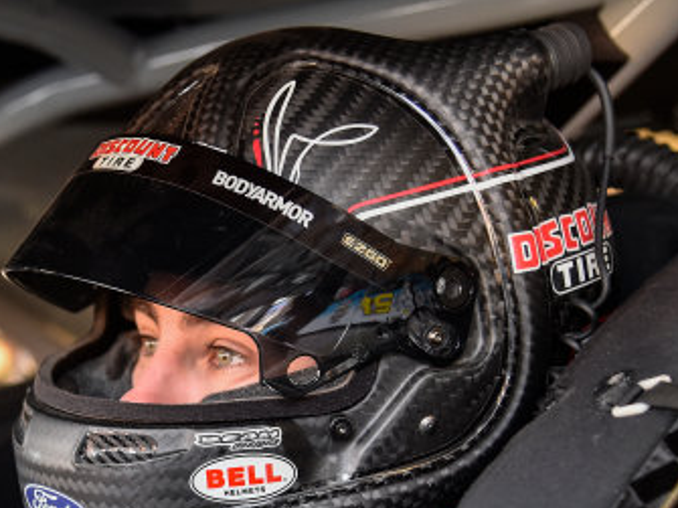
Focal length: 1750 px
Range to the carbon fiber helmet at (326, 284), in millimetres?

810 mm.

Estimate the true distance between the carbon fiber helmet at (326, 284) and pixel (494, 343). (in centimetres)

8.7 cm.

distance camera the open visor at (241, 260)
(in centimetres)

81.2 cm.

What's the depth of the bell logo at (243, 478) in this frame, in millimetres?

806 mm.

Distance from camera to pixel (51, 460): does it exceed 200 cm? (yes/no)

No.

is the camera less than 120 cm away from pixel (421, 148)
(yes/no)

Yes.

